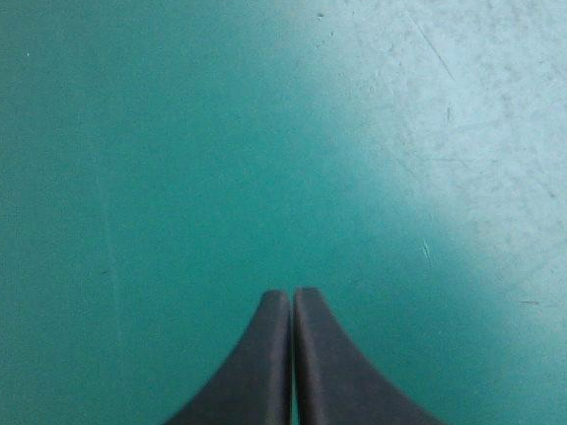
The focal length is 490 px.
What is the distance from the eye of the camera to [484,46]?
0.786ft

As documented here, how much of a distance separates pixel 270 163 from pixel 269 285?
6.8 centimetres

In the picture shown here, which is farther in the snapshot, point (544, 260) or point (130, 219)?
point (130, 219)

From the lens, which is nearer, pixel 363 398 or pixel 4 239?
pixel 363 398

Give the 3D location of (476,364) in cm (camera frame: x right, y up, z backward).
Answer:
(9.2, -7.2, -23.6)

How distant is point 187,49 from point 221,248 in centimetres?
12.1

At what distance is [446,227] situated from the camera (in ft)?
0.80

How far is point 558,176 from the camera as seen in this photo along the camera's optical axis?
228 mm

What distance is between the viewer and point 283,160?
26.9 centimetres

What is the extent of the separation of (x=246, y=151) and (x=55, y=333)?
0.17 meters

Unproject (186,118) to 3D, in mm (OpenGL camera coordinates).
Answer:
(-57, 56, -288)

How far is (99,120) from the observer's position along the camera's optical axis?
0.31m

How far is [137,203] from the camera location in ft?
0.97

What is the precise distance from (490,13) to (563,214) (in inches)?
4.08

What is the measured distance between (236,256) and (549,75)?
0.600 ft

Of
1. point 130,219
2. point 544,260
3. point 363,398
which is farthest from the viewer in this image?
point 130,219

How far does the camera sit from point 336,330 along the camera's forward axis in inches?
3.75

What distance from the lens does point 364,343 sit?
0.25 m

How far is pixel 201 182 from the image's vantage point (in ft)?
0.93

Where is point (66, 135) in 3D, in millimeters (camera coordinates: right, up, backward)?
(-139, 49, -314)

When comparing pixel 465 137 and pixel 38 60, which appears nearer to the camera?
pixel 465 137

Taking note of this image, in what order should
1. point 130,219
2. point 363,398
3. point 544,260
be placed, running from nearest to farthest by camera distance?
point 363,398
point 544,260
point 130,219

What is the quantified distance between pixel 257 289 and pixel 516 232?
5.29 inches
